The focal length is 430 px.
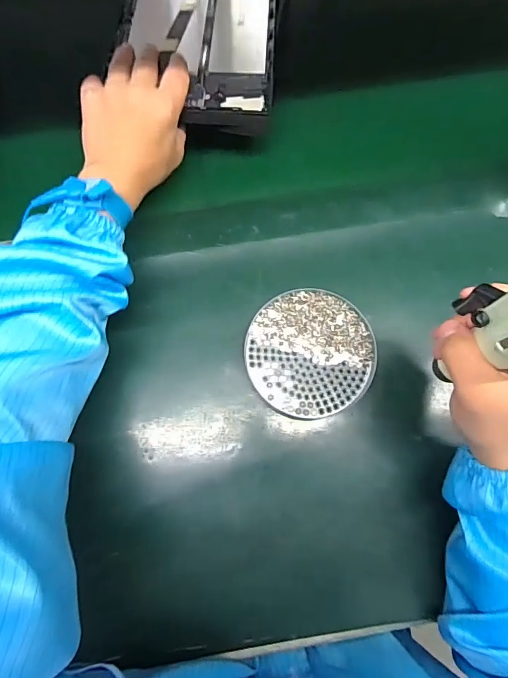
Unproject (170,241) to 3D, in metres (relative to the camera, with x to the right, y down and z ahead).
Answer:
(-0.080, -0.094, 0.409)

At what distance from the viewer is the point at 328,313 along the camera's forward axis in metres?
0.384

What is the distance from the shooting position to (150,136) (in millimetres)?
344

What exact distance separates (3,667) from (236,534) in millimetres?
210

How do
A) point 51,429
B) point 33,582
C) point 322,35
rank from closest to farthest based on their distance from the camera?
1. point 33,582
2. point 51,429
3. point 322,35

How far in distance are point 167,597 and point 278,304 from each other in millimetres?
258

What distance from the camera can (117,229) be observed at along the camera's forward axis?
0.336 m

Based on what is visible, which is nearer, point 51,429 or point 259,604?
point 51,429

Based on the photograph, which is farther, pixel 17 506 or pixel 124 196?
pixel 124 196

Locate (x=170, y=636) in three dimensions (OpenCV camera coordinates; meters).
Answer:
(-0.065, 0.231, 0.333)

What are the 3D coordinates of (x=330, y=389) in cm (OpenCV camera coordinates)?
(6.7, 4.5, 37.7)

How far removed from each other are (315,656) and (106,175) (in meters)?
0.420

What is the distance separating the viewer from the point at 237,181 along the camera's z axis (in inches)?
16.62

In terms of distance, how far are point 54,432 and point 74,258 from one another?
0.116m

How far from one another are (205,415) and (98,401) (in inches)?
3.66

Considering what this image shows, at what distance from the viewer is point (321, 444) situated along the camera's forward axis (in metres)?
0.382

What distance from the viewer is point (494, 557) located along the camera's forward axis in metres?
0.291

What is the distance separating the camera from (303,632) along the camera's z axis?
1.127ft

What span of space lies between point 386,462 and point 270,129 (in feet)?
1.107

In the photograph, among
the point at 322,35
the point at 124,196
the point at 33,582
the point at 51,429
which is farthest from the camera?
the point at 322,35

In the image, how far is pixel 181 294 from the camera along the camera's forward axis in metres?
0.401

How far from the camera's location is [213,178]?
1.377 feet
